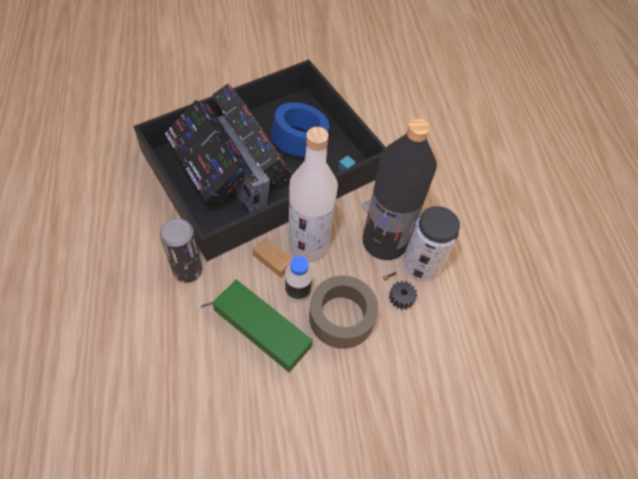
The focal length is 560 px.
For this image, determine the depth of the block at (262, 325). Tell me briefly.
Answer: Depth: 91.8 centimetres.
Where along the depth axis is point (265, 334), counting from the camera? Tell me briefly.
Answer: Maybe 91.0 centimetres.
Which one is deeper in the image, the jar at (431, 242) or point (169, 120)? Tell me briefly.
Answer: Point (169, 120) is more distant.
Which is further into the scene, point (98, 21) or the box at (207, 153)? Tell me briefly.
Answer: Point (98, 21) is deeper.
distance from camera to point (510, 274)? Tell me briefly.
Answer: The camera is 103.5 centimetres from point (510, 274).
